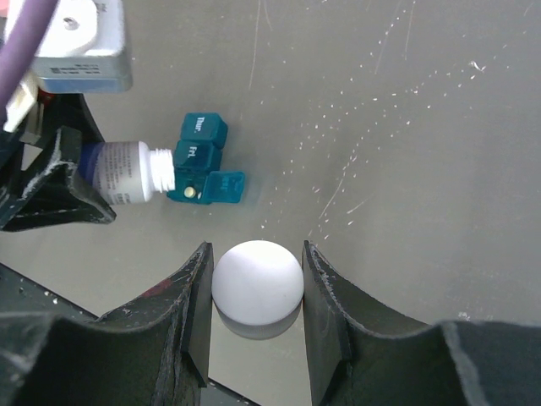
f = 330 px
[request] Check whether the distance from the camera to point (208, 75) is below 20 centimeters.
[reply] Nope.
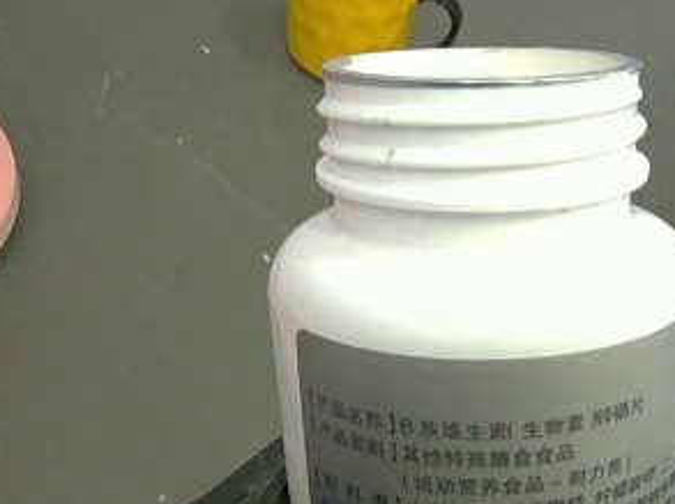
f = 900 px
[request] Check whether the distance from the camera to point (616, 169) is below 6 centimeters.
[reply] Nope.
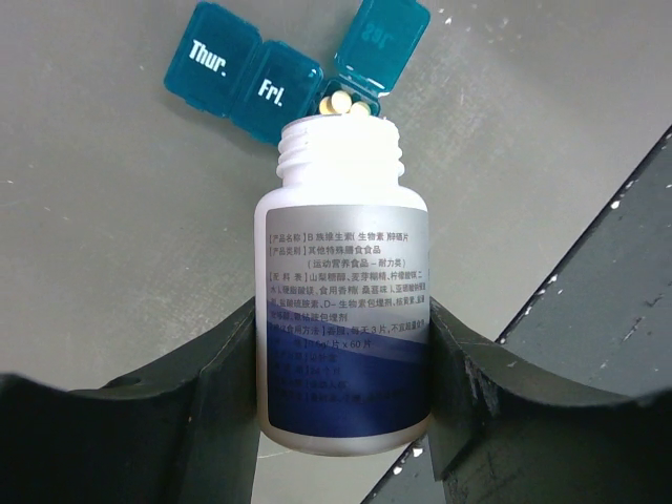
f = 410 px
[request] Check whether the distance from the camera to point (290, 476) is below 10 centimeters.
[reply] Nope.
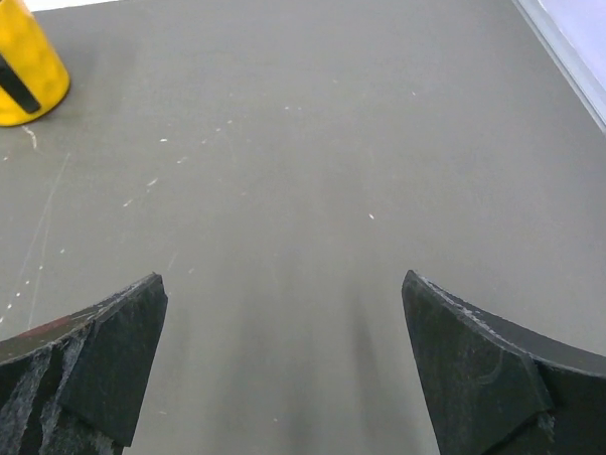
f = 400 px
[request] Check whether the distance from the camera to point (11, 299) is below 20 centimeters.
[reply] Nope.
